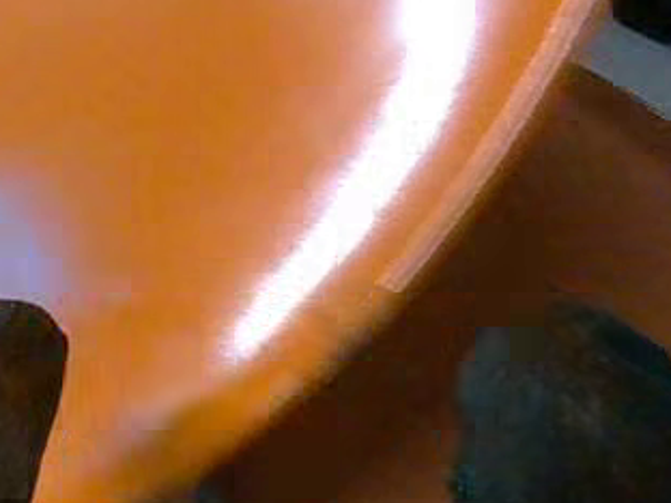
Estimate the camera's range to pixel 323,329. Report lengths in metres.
0.120 m
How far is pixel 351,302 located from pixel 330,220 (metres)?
0.012 m
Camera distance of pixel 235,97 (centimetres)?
12.8 cm
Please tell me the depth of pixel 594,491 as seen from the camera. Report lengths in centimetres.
7.9 cm
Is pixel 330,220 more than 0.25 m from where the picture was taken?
No
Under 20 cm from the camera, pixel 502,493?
Yes
